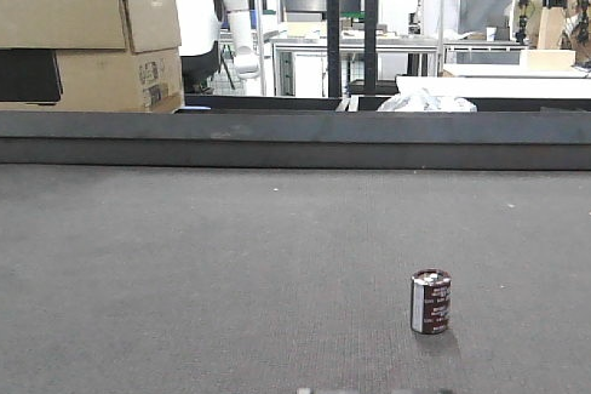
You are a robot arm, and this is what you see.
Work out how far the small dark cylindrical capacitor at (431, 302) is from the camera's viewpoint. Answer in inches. Approx. 17.4 inches
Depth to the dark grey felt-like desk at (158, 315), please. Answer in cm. Approx. 48.2 centimetres
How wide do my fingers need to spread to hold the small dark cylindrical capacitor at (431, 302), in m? Approx. 0.029 metres
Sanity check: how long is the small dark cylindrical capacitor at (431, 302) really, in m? Approx. 0.050 metres
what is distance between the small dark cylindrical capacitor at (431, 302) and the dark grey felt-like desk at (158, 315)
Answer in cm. Approx. 22.0 centimetres
